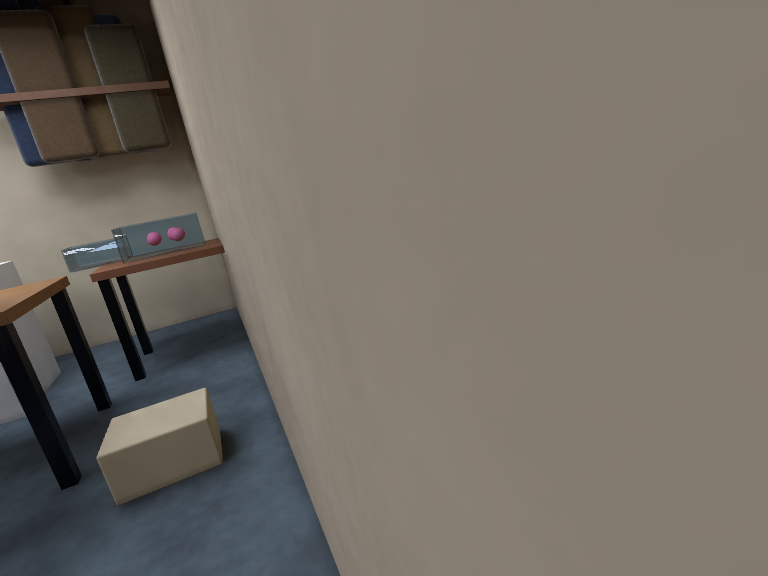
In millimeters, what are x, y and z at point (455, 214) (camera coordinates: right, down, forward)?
(25, -26, 147)

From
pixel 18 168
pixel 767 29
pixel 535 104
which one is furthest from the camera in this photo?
pixel 18 168

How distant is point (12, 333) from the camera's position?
1.526 m

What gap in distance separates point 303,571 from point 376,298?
1196 millimetres

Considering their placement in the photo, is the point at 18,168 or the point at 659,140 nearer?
the point at 659,140

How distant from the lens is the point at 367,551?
21.68 inches

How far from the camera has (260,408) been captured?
2023 millimetres

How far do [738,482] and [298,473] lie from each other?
162.4cm

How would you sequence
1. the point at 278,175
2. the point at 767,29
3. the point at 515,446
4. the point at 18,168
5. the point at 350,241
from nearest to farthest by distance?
the point at 767,29, the point at 515,446, the point at 350,241, the point at 278,175, the point at 18,168

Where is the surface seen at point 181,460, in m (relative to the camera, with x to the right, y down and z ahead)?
(-0.773, 0.659, 1.576)

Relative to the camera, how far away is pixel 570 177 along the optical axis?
0.323 feet

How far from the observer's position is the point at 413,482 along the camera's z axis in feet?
0.916

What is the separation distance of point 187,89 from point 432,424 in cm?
172.4

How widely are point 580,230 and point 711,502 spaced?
0.065 metres

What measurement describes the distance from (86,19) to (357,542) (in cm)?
379.2

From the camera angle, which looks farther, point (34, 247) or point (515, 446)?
point (34, 247)

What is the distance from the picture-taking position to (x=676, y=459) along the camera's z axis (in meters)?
0.093

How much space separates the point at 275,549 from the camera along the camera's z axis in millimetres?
1219

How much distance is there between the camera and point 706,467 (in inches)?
3.42

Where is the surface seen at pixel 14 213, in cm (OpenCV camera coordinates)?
(-280.0, -56.5, 312.9)

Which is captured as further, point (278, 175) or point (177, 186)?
point (177, 186)

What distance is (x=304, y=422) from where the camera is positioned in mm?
869

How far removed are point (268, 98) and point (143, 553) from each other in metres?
1.507
